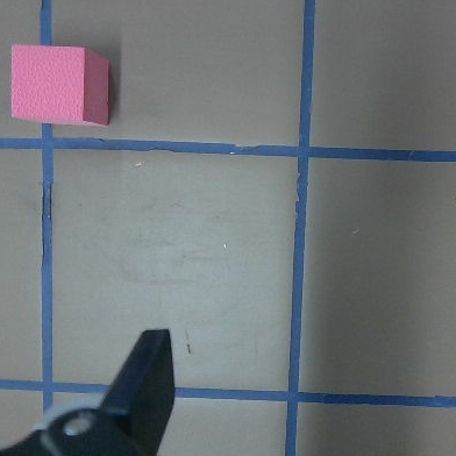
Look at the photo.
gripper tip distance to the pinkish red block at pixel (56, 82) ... 38 centimeters
